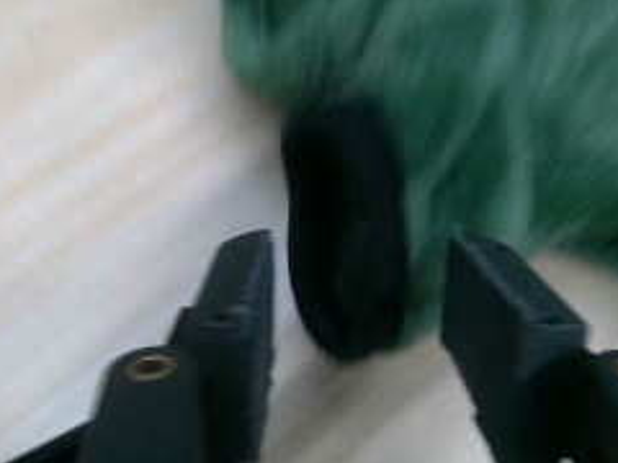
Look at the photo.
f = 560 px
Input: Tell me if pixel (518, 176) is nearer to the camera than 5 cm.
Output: No
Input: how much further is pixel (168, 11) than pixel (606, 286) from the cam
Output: 4.8 cm
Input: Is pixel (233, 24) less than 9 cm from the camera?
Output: No
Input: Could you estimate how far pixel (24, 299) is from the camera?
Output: 14.6 cm
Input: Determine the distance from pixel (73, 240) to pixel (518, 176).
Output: 11.5 cm
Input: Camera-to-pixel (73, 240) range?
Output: 15.3 cm
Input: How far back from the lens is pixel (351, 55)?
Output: 12.6 cm
